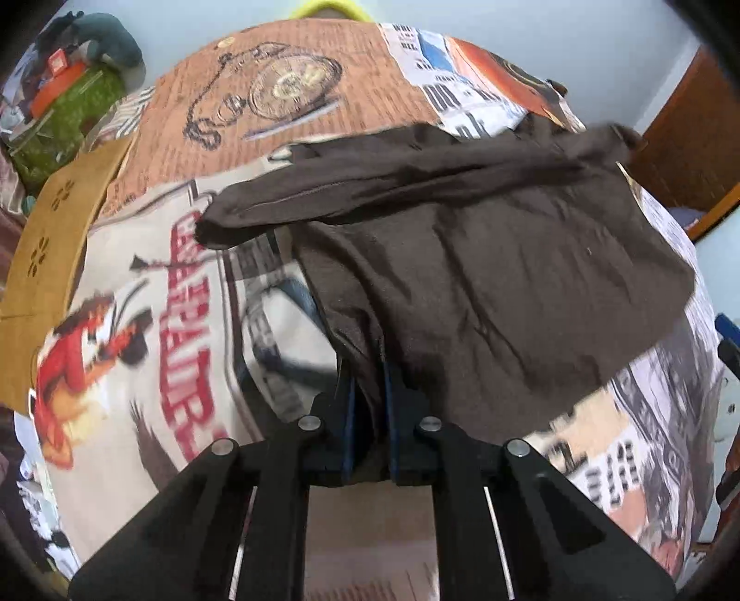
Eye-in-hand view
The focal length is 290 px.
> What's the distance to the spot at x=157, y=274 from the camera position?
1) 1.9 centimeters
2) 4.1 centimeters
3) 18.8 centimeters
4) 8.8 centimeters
3
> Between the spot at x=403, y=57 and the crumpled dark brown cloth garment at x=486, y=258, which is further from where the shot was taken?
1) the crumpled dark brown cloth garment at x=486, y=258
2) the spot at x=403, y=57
2
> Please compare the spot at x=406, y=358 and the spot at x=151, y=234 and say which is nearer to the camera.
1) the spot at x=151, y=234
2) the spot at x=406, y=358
2
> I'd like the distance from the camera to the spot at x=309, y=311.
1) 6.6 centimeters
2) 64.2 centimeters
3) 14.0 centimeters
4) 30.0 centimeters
3
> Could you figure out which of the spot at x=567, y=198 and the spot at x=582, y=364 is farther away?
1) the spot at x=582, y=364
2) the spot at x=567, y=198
2
